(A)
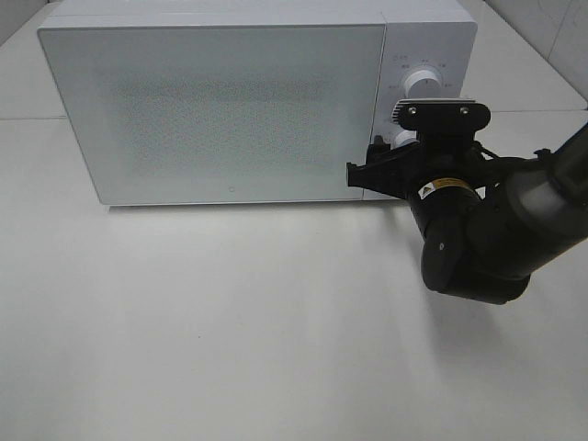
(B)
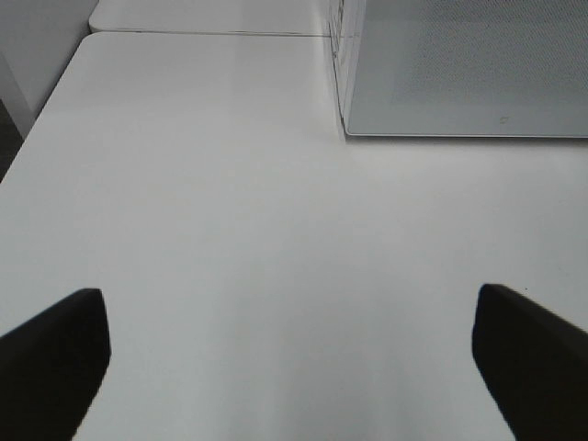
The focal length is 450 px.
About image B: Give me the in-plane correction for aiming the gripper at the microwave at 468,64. 7.2 inches right, then 1.5 inches up
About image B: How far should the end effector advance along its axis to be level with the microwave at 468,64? Approx. 14.8 inches
